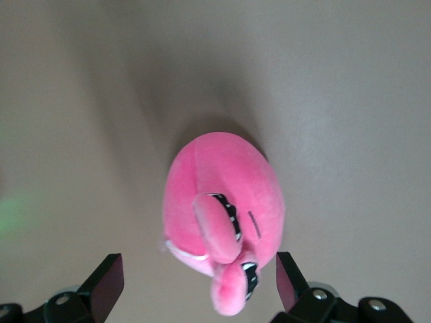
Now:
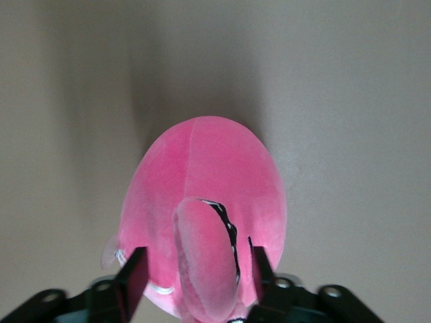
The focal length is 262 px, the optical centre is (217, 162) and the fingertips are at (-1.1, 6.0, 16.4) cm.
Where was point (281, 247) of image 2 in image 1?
[279, 213]
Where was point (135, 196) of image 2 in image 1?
[168, 203]
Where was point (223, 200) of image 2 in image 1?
[224, 190]
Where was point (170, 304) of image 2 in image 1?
[207, 265]
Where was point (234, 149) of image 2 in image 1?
[226, 154]
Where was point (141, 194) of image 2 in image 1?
[172, 200]
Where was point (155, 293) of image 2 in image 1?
[196, 260]
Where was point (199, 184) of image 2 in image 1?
[206, 184]
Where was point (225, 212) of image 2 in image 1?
[224, 198]
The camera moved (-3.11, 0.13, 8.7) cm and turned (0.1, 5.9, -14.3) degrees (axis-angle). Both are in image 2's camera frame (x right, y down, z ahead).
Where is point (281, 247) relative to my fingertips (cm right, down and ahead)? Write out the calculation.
Same point in image 1: (279, 213)
Lens distortion: small
Corrected for the turn = (279, 213) rotated by (-0.1, -5.9, 14.3) degrees = (237, 223)
Shift in x = 237 - 281 = -44 px
Pixels from centre = 237 - 217 = 20 px
Depth = (focal length × move right - pixels from centre × move ahead) / shift = (262 × (-3.11) - 20 × 8.7) / (-44) = (-814.82 - 174) / (-44) = -988.82 / (-44) = 22.5 cm
Right of the camera = (x - centre x) × depth / focal length = (281 - 217) × 22.5 / 262 = 5.5 cm
Down from the camera = (y - centre y) × depth / focal length = (247 - 162) × 22.5 / 262 = 7.3 cm
From the fingertips = (right, down, depth) - fingertips = (5.5, 7.3, 22.5) - (-1.1, 6.0, 16.4) = (6.6, 1.3, 6.1) cm
Between the fingers? no
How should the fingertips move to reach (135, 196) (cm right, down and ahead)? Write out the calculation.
Same point in image 1: (168, 203)
Lens distortion: small
Corrected for the turn = (168, 203) rotated by (-0.1, -5.9, 14.3) degrees = (131, 187)
Shift in y = 187 - 196 = -9 px, too small to triangulate
Depth by eye ≈ 20.8 cm
Right of the camera = (x - centre x) × depth / focal length = (135 - 217) × 20.8 / 262 = -6.5 cm
Down from the camera = (y - centre y) × depth / focal length = (196 - 162) × 20.8 / 262 = 2.7 cm
From the fingertips = (right, down, depth) - fingertips = (-6.5, 2.7, 20.8) - (-1.1, 6.0, 16.4) = (-5.4, -3.3, 4.4) cm
Between the fingers? no
